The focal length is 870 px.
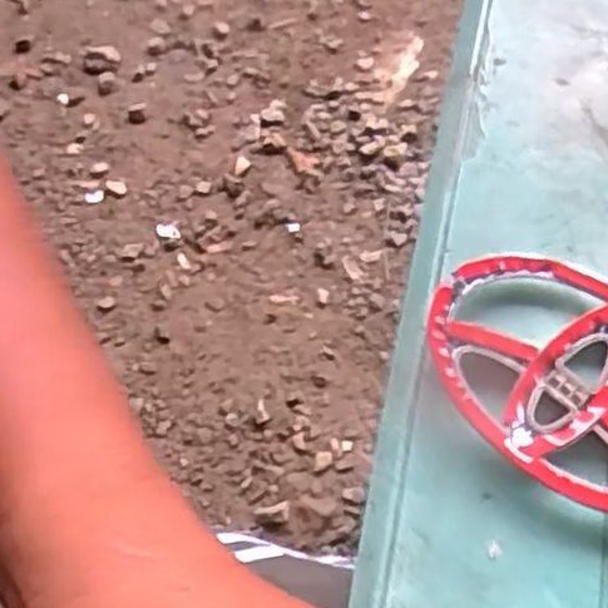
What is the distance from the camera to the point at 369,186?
3.938 feet

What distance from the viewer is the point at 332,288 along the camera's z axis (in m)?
1.13

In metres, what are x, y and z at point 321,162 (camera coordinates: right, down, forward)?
(0.026, -0.197, 1.222)

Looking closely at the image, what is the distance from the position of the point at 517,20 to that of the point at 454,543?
0.783 feet

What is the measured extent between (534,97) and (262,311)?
2.524 ft

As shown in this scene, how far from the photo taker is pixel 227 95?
4.194 feet

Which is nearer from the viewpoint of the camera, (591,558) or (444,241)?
(591,558)

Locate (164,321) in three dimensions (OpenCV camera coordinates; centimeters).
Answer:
(-17.5, 2.3, 112.6)

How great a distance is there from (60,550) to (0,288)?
8.8 cm

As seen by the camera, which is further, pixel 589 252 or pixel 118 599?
pixel 589 252

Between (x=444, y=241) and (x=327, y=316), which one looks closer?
(x=444, y=241)

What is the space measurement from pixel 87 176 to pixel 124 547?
1070 mm

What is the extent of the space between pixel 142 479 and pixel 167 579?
0.03m

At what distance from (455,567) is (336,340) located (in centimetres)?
80.5

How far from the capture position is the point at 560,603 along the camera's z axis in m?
0.28

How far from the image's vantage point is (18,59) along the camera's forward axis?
131.1 cm

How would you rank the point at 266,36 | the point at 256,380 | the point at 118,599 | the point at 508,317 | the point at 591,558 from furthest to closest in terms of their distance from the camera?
the point at 266,36 > the point at 256,380 > the point at 508,317 > the point at 591,558 > the point at 118,599

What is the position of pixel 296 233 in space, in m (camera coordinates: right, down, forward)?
(-0.008, -0.093, 1.165)

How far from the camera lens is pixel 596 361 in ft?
1.04

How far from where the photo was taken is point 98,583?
0.20 meters

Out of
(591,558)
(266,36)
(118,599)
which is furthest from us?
(266,36)

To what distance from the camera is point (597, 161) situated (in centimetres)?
36.4

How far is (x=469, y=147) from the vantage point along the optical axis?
369 mm
